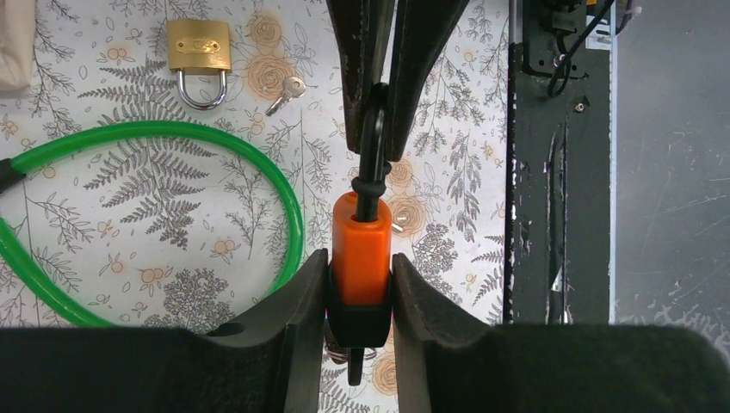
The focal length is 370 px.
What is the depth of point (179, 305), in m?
0.304
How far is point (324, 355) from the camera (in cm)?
33.0
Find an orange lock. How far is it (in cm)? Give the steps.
Pixel: (361, 238)
Endpoints: (332, 248), (390, 249)
Size in the image = sqrt((390 - 332)**2 + (249 - 248)**2) = 58 px
Actual size ~ 1.8 cm
Depth = focal length * actual size / size in the image = 370 * 1.8 / 58 = 11.5 cm
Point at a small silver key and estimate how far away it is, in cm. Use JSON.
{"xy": [295, 88], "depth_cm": 32.9}
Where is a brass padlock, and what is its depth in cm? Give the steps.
Pixel: (199, 38)
Endpoints: (169, 66), (230, 62)
Size in the image = sqrt((230 - 169)**2 + (66 - 62)**2) = 61 px
Actual size ~ 4.7 cm
Depth = focal length * actual size / size in the image = 370 * 4.7 / 61 = 28.5 cm
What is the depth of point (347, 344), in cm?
12.1
